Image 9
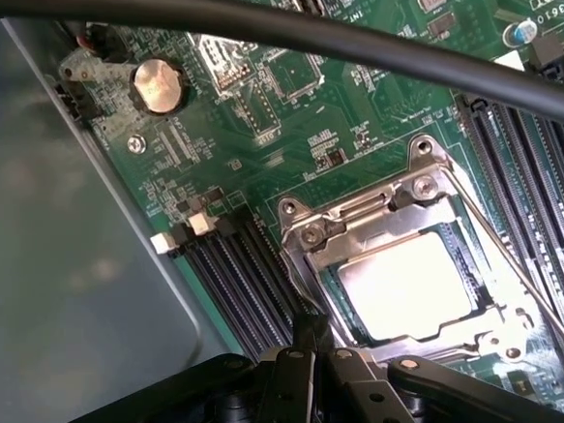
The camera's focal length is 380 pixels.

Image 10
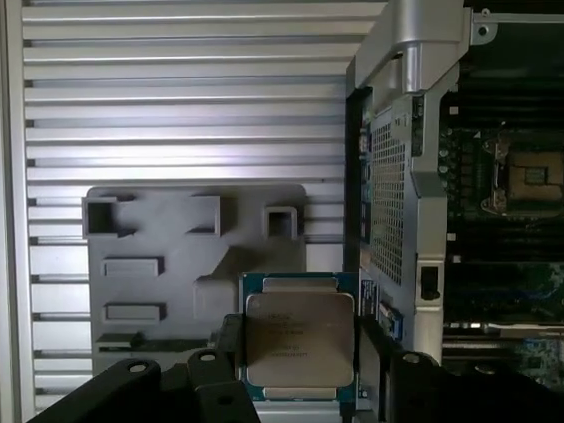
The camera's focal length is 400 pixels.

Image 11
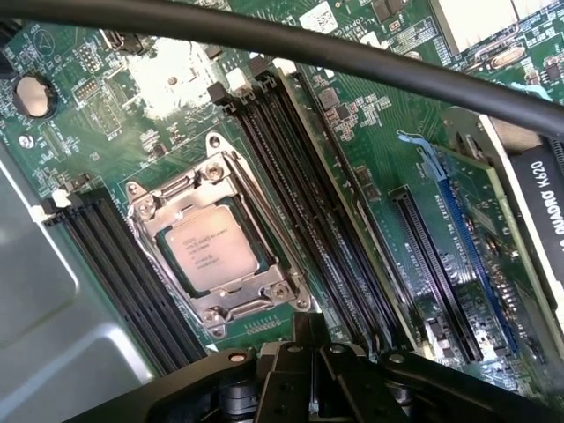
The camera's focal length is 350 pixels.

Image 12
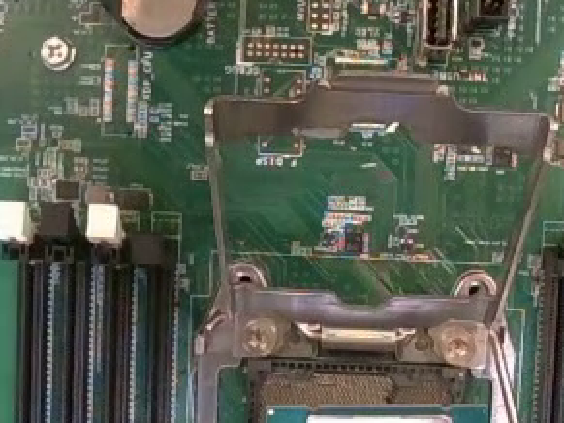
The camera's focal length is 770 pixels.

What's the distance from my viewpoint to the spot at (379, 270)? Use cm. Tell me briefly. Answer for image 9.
Roughly 14.9 cm.
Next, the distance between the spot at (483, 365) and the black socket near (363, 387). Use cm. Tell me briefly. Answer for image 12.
About 2.9 cm apart.
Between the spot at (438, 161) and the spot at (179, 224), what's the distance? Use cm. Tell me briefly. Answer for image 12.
Roughly 6.4 cm in a straight line.
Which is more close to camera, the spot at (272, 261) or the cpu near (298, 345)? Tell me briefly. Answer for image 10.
Looks like the cpu near (298, 345).
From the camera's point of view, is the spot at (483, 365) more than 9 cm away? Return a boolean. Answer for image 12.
true
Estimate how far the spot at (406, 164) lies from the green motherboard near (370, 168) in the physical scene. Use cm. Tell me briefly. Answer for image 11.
They're about 1.5 cm apart.
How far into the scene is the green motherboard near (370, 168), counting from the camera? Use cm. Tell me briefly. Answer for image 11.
Close to 15.6 cm.
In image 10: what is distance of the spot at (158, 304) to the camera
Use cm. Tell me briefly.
Estimated at 38.8 cm.
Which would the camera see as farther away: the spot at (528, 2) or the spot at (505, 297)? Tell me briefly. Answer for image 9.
The spot at (505, 297) is farther.
